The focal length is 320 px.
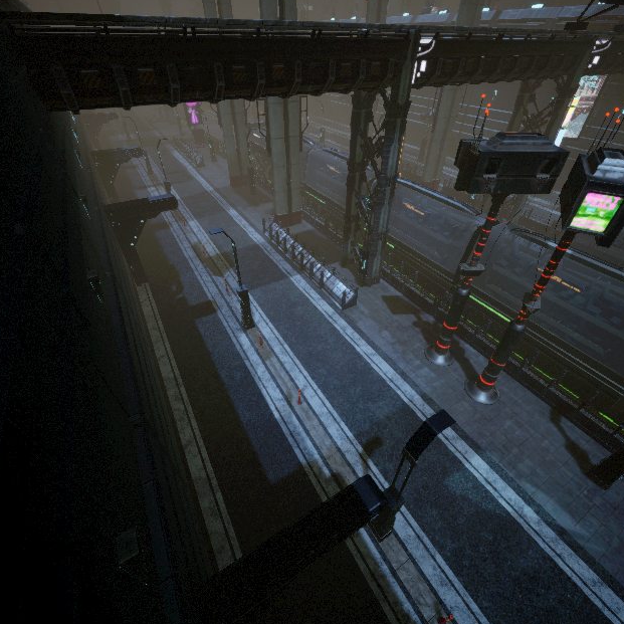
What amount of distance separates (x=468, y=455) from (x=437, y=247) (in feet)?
40.5

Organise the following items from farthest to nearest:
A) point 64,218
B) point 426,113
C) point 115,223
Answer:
point 426,113, point 115,223, point 64,218

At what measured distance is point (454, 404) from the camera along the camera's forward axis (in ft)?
44.4

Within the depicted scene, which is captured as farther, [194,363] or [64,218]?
[194,363]

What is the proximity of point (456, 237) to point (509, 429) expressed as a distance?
10.5 meters

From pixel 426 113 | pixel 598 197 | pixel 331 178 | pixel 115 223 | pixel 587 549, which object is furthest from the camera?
pixel 426 113

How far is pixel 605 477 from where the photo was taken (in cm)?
1079

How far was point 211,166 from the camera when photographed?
38184 mm

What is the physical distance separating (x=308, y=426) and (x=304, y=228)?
17295 mm

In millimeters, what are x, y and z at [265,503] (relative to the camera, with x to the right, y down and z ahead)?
(-1517, 6312, 10672)

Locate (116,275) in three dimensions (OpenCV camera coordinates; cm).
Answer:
(-657, -122, 1084)

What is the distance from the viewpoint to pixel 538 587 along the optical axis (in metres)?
9.06

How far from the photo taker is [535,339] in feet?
47.7

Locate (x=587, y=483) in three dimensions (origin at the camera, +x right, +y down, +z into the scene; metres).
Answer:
(9.55, 5.95, 11.14)

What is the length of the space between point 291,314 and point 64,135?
1191cm

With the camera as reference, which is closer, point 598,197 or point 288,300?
point 598,197

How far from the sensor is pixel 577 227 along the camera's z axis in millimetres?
7969

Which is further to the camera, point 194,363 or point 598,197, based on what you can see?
point 194,363

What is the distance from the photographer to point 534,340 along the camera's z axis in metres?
14.6

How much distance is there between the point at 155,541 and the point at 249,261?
18.6 metres

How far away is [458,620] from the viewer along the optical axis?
858 centimetres

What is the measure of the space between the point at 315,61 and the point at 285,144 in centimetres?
1121

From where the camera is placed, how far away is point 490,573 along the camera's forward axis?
9303mm
